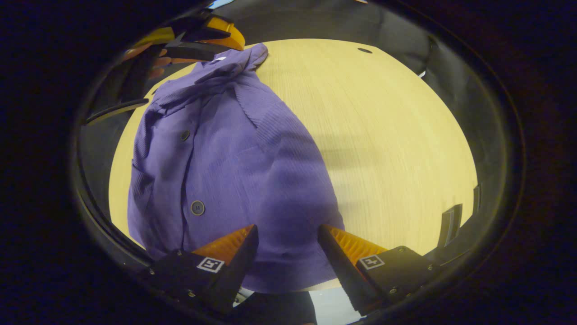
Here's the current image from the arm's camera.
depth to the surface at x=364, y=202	5.3 in
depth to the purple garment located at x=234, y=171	6.3 in
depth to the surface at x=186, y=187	6.4 in
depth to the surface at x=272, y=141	6.0 in
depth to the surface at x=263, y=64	10.5 in
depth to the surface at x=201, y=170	6.6 in
